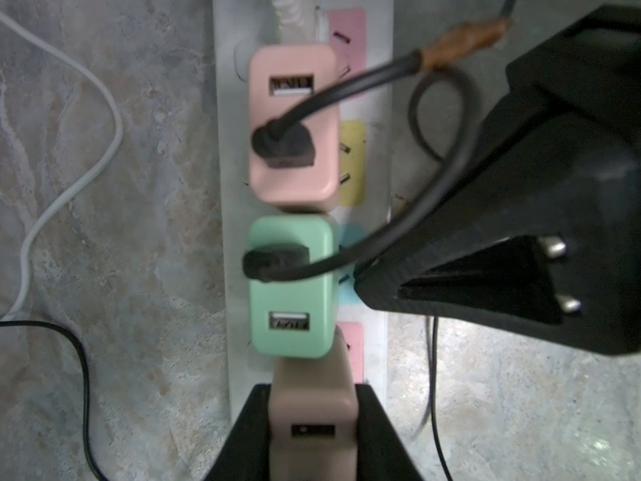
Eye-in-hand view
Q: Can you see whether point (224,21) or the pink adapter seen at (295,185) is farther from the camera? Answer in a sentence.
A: Seen from the camera, of point (224,21) and the pink adapter seen at (295,185) the further one is point (224,21).
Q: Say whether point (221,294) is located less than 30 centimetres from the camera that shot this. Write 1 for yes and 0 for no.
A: 1
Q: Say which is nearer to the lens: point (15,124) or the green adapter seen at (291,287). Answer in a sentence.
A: Of point (15,124) and the green adapter seen at (291,287), the camera is closer to the green adapter seen at (291,287).
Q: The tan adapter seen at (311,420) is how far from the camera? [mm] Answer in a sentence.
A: Seen from the camera, the tan adapter seen at (311,420) lies at a depth of 70 millimetres.
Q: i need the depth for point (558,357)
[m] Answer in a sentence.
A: Seen from the camera, point (558,357) lies at a depth of 0.150 metres.
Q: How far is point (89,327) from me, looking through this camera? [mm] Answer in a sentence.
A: Point (89,327) lies at roughly 164 millimetres from the camera.
